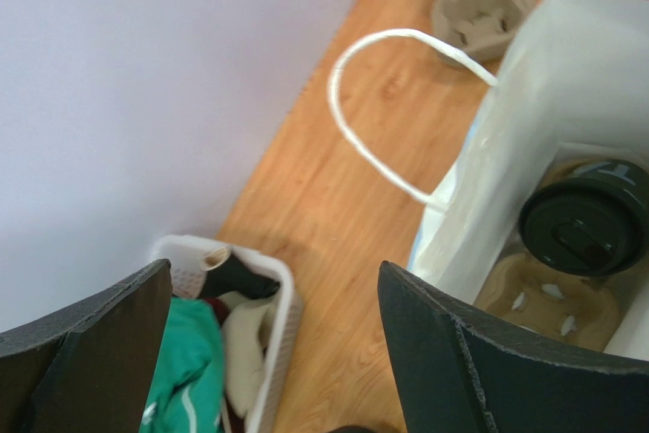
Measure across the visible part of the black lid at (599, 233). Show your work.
Real span ≈ 8.7 cm
Opposite edges: (569, 174), (619, 272)
Span in pixels = √((619 - 569)² + (272 - 174)²) = 110 px
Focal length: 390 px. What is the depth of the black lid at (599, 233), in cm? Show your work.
Depth = focal length · real span / span in pixels = 390 · 8.7 / 110 = 30.8 cm
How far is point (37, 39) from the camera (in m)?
0.39
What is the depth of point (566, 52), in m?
0.26
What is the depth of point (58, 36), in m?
0.40
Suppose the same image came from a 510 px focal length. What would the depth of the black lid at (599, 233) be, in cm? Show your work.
Depth = focal length · real span / span in pixels = 510 · 8.7 / 110 = 40.3 cm
